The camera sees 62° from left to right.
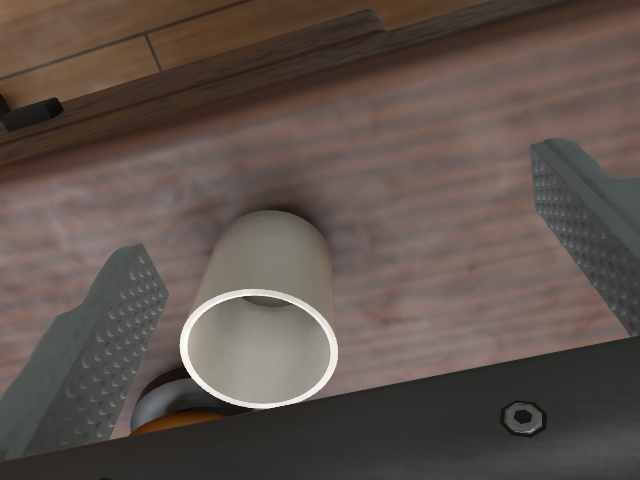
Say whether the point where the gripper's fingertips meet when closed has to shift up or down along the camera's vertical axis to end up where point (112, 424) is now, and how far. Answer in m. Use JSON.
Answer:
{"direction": "down", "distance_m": 0.046}

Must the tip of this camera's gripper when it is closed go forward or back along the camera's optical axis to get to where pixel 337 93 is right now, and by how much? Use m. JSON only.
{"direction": "forward", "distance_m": 0.162}

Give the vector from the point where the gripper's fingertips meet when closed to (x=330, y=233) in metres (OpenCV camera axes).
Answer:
(0.003, 0.000, 0.208)

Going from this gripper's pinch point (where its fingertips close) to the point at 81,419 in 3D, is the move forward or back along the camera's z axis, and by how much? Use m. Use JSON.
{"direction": "back", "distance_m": 0.042}

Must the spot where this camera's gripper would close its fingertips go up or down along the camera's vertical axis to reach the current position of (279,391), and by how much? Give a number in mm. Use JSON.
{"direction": "down", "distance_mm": 94}

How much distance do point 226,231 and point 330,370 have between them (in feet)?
0.374

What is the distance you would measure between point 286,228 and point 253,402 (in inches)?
4.15

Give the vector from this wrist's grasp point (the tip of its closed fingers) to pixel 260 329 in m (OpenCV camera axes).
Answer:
(-0.045, 0.065, 0.210)

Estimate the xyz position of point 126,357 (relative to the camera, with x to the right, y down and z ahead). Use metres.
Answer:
(-0.048, 0.029, 0.132)

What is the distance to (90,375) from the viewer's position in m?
0.117

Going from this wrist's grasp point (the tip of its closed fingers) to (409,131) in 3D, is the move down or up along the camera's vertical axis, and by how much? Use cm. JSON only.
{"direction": "up", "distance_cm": 6.2}

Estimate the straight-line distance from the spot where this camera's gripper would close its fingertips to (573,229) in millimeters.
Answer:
63

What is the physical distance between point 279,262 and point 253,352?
8.1 cm

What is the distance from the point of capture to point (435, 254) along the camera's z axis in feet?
1.209

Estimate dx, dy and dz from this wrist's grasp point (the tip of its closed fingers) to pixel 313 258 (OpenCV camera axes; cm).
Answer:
(-0.8, 1.5, 16.4)

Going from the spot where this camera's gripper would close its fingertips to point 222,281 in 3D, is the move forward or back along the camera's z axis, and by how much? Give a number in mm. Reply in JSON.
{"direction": "forward", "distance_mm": 128}

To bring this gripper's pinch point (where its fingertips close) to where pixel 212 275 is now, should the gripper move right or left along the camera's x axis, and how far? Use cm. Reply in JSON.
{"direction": "left", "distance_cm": 6.4}

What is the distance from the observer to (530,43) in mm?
299

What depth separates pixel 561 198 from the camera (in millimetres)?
123

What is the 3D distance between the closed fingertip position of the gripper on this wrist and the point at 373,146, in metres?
0.187
